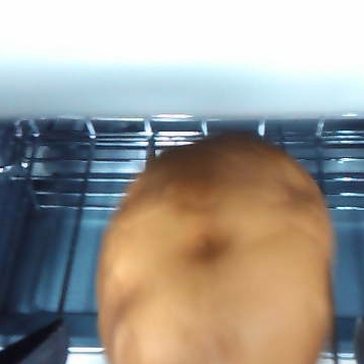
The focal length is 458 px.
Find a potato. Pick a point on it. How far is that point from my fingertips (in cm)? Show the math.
Where the fingertips would meet: at (222, 352), depth ≈ 12.3 cm
Potato: at (217, 278), depth ≈ 10.4 cm
Ahead = object depth − fingertip depth = 10.4 − 12.3 = -1.9 cm
Right of the fingertips ≈ -0.1 cm
Down from the fingertips ≈ -2.1 cm
Distance = √(ahead² + right² + down²) = √((-1.9)² + (-0.1)² + (-2.1)²) = 2.8 cm
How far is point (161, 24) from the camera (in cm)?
6.9
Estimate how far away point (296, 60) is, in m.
0.075
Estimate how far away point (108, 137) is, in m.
0.240
